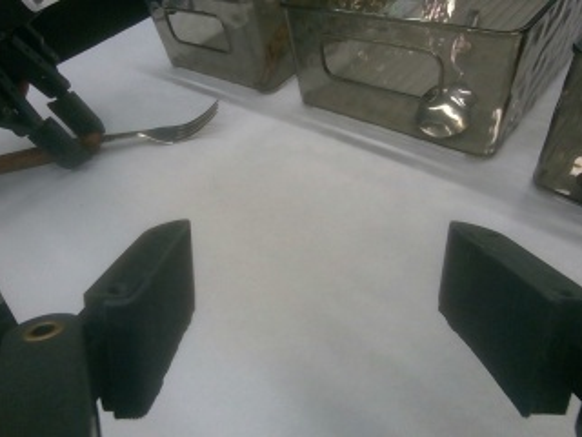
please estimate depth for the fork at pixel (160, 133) 0.317 metres.
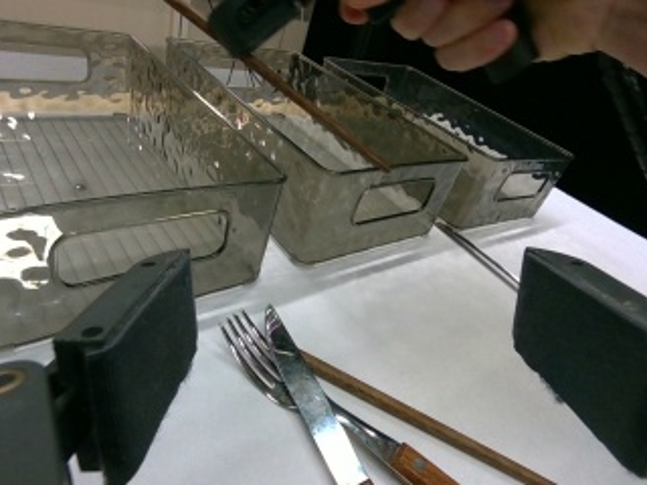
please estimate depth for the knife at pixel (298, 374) 0.223 metres.
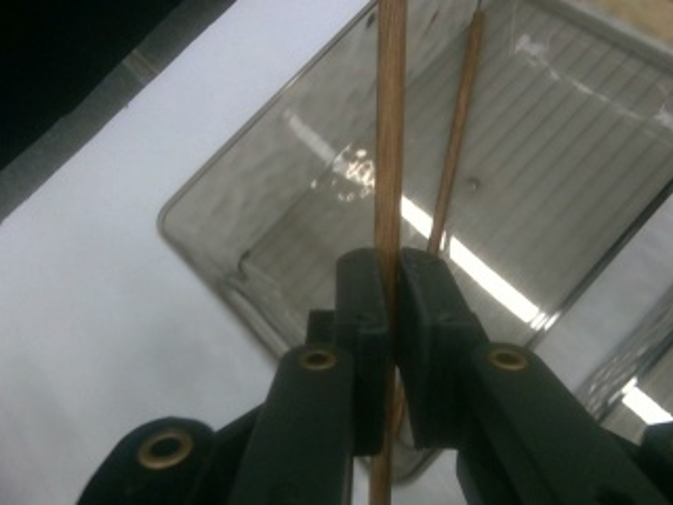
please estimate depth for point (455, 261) 0.245 metres.
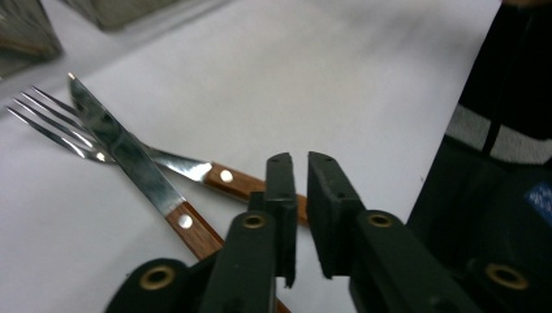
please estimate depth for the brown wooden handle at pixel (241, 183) 0.150 metres.
